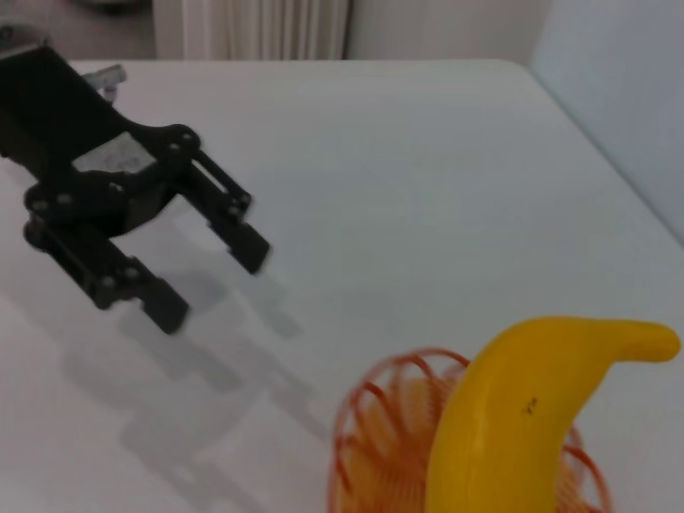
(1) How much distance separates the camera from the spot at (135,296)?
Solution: 26.4 centimetres
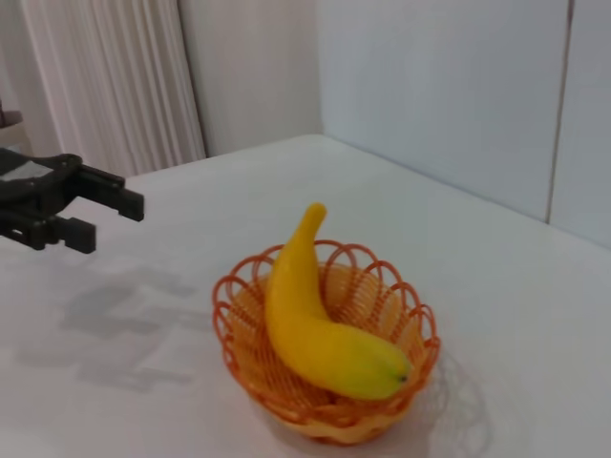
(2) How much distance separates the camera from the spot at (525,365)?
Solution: 35.1 centimetres
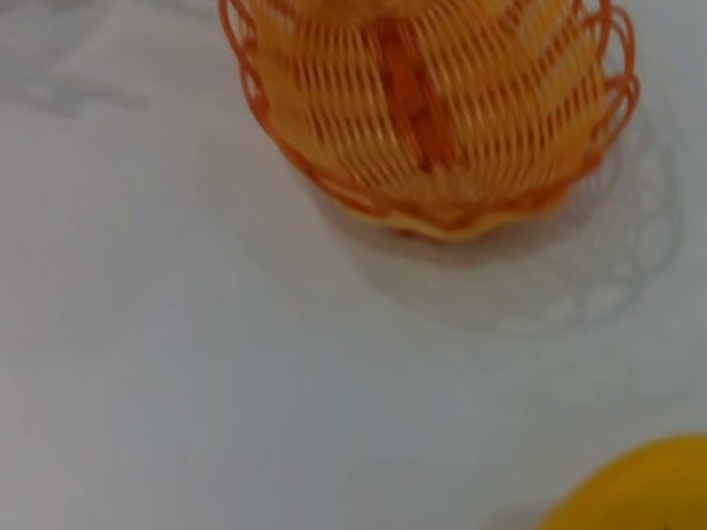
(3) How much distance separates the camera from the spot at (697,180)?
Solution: 29.2 centimetres
